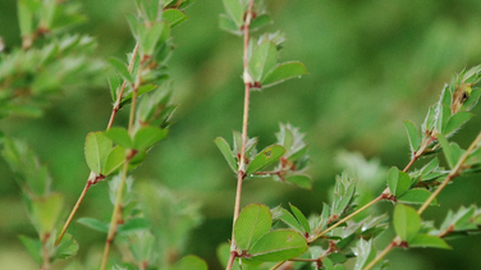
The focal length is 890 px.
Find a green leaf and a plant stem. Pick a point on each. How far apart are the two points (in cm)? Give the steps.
Green leaf: at (278, 246), depth ≈ 21.6 cm
Plant stem: at (241, 168), depth ≈ 23.0 cm
Gap across the image ≈ 1.9 cm
Depth gap = 23.0 - 21.6 = 1.4 cm
Straight-line distance = √(gap across the image² + depth gap²) = √(1.9² + 1.4²) = 2.4 cm
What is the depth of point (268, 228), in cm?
21.6
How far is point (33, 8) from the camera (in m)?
0.198
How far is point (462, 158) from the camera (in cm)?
21.1
